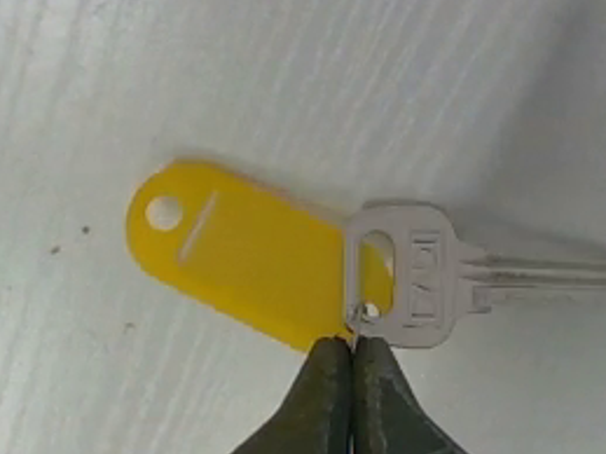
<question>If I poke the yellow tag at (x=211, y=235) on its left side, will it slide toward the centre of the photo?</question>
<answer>yes</answer>
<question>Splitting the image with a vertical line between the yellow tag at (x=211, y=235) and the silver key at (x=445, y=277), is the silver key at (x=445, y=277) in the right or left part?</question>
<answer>right</answer>
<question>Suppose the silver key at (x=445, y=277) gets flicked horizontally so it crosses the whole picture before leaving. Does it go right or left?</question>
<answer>left</answer>
